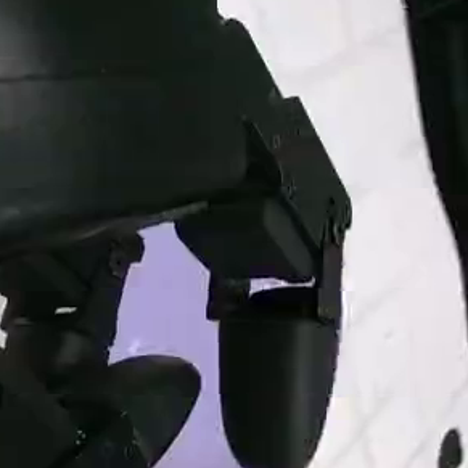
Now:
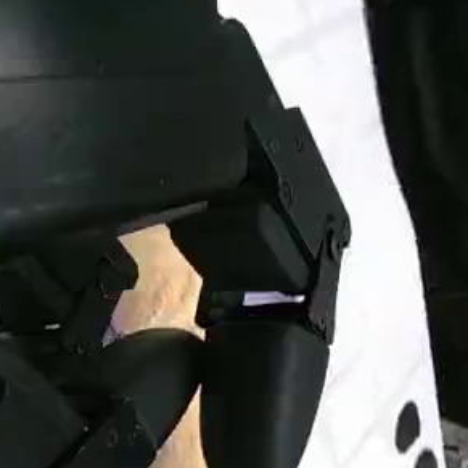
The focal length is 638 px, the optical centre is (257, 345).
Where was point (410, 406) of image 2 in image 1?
[453, 433]
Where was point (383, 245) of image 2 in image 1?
[425, 268]
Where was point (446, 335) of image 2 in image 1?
out of view
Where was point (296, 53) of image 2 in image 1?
[338, 75]
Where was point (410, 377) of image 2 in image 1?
[454, 402]
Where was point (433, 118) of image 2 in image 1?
out of view
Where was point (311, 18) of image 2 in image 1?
[353, 38]
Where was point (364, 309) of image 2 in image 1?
[406, 334]
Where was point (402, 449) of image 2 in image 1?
out of view
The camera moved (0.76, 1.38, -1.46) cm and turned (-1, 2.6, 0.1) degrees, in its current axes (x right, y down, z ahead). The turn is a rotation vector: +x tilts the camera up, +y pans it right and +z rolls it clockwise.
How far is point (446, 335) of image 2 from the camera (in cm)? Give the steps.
In image 1: out of view, so can't triangulate
Estimated depth ≈ 99.7 cm
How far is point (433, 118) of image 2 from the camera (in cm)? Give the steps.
In image 1: out of view, so can't triangulate
Estimated depth ≈ 89.6 cm
